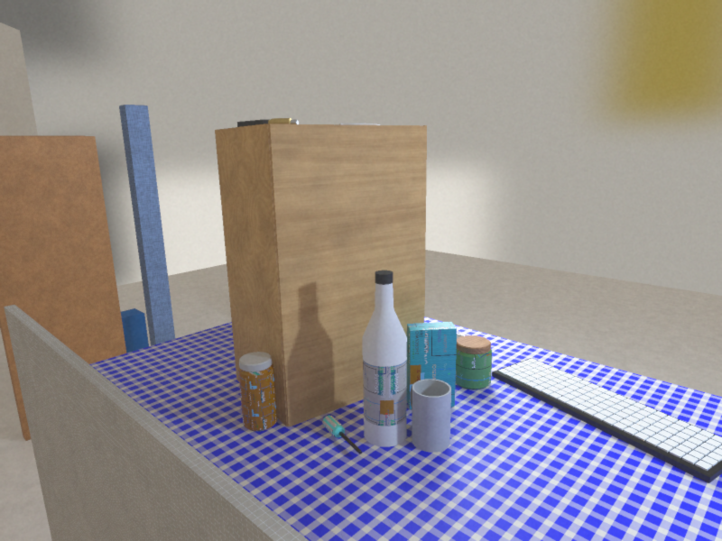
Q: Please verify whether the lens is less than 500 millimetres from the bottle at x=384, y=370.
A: no
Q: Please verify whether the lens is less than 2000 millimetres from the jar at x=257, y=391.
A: yes
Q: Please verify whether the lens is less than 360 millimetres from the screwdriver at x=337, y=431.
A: no
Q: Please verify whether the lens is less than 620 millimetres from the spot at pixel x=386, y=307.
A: no
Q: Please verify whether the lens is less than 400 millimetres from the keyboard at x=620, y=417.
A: no
